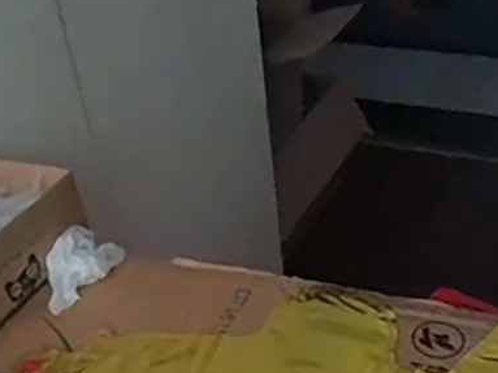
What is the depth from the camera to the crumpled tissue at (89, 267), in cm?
65.6
